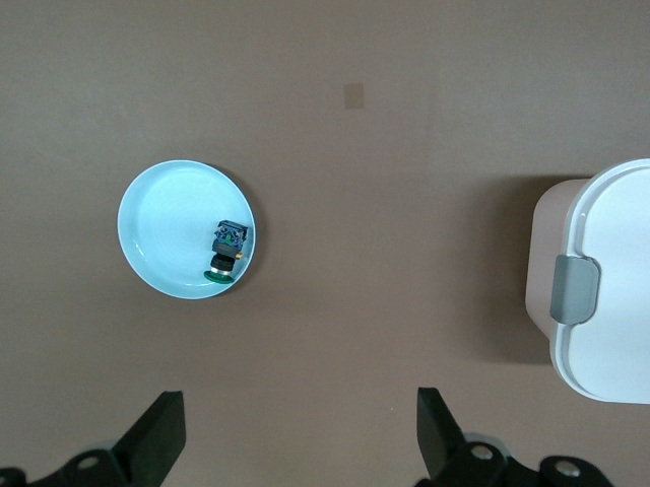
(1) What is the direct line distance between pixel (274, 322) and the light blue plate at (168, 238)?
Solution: 184mm
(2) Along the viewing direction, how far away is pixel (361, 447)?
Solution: 579mm
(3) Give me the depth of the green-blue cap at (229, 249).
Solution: 501mm
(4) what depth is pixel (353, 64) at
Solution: 471mm
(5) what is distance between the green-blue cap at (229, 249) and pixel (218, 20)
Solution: 278mm
